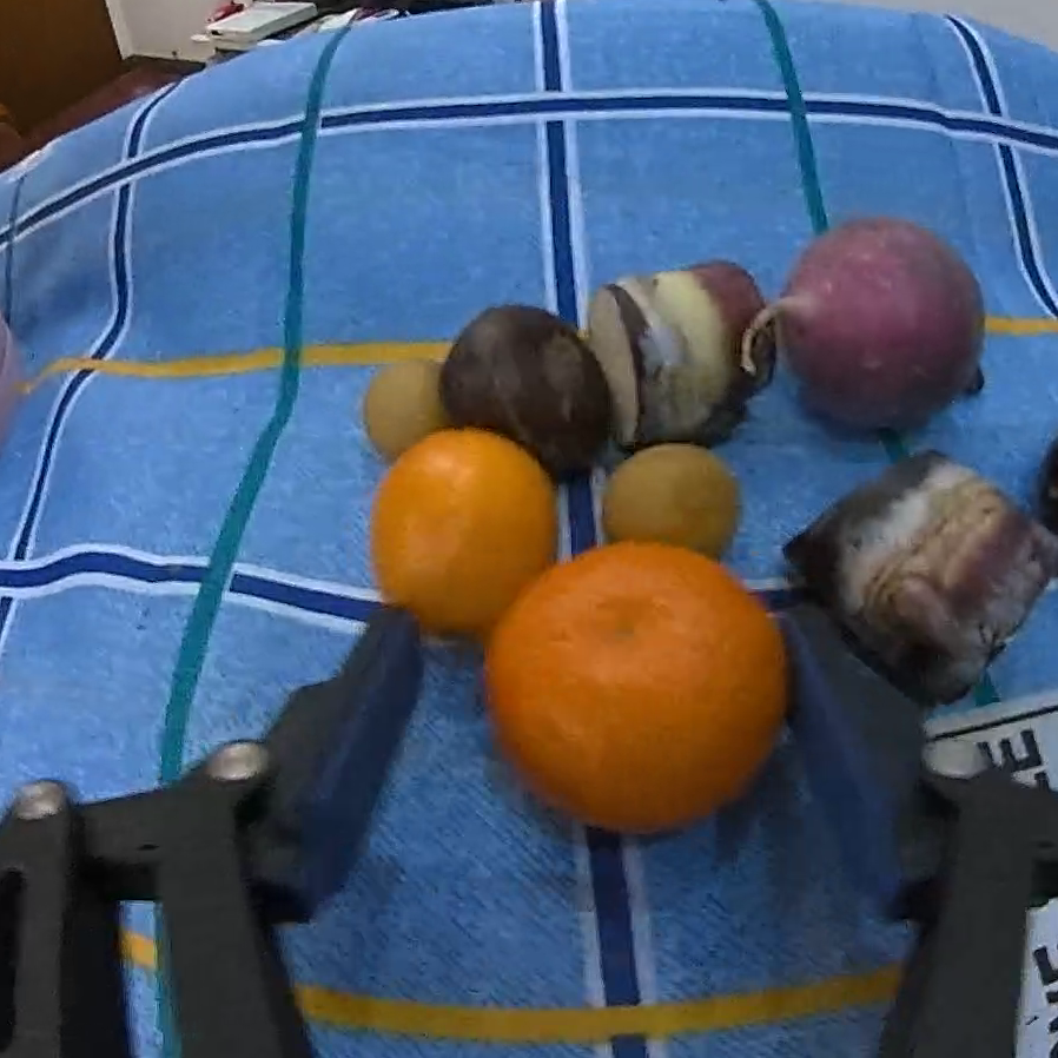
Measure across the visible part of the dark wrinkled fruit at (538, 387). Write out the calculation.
Actual size ≈ 3.7 cm
Endpoints: (453, 344), (609, 423)
Apparent size = √((609 − 453)² + (423 − 344)²) = 175 px
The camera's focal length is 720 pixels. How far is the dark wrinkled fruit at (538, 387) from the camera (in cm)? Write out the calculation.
Distance from the camera = focal length × actual size ÷ apparent size = 720 × 3.7 ÷ 175 = 15.2 cm
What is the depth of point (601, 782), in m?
0.092
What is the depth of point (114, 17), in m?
2.794
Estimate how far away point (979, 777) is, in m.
0.068
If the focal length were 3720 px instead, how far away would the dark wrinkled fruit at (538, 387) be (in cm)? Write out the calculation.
Distance from the camera = focal length × actual size ÷ apparent size = 3720 × 3.7 ÷ 175 = 78.7 cm
